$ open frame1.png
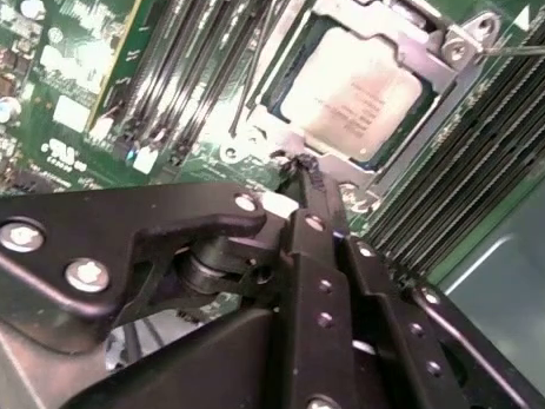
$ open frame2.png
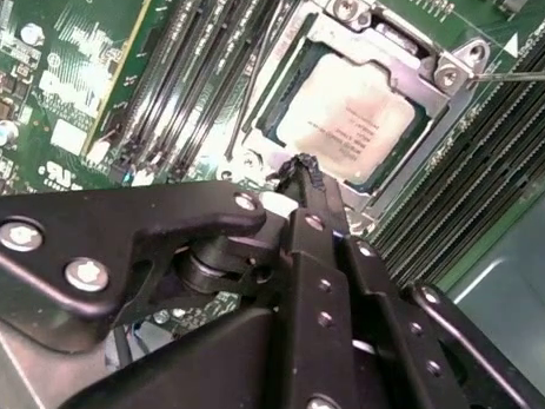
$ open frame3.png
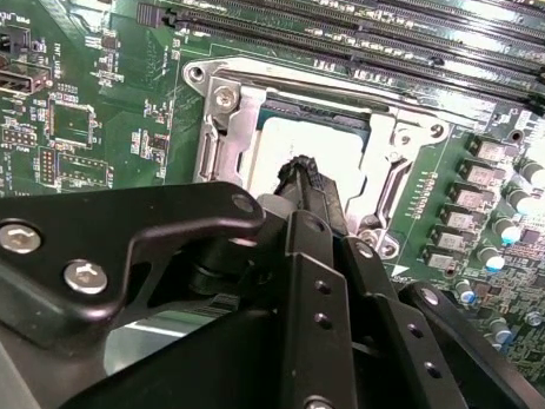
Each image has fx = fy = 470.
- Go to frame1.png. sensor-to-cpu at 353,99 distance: 183 mm.
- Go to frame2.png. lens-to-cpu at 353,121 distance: 185 mm.
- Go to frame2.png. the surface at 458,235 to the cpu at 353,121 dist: 74 mm.
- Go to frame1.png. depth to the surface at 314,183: 162 mm.
